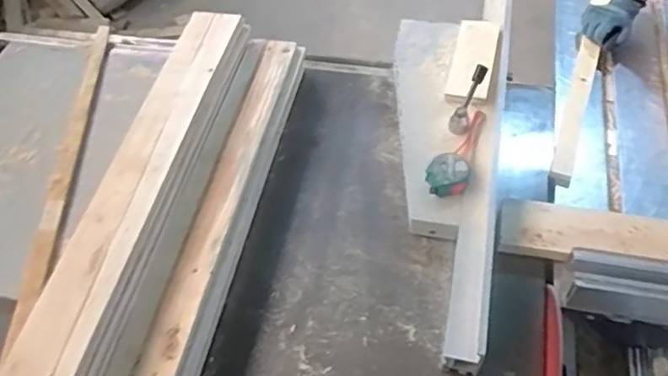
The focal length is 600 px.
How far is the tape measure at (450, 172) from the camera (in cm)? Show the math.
Opposite edges: (425, 173), (471, 173)
Actual size ≈ 7.0 cm
Size in pixels = 471 − 425 = 46 px
Depth = focal length × actual size ÷ size in pixels = 600 × 7.0 ÷ 46 = 91.3 cm
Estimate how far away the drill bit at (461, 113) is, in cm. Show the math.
Opposite edges: (478, 63), (454, 134)
Actual size ≈ 12.3 cm
Size in pixels = √((478 − 454)² + (134 − 63)²) = 75 px
Depth = focal length × actual size ÷ size in pixels = 600 × 12.3 ÷ 75 = 98.4 cm
